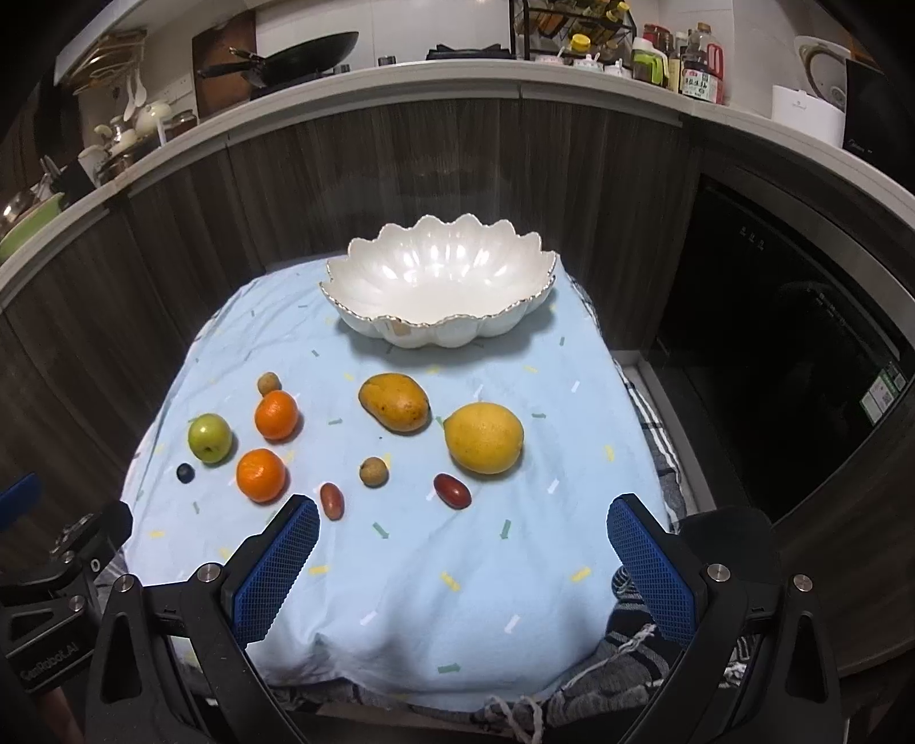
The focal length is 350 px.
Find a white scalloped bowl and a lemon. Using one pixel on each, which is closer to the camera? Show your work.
White scalloped bowl: pixel (440, 283), depth ≈ 48.0 cm
Lemon: pixel (484, 438), depth ≈ 25.0 cm
Depths: 25.0 < 48.0
Closer to the camera: lemon
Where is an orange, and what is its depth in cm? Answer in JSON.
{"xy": [258, 474], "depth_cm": 24.8}
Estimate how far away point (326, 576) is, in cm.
21.9
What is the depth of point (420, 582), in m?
0.217
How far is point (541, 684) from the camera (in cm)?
17.0
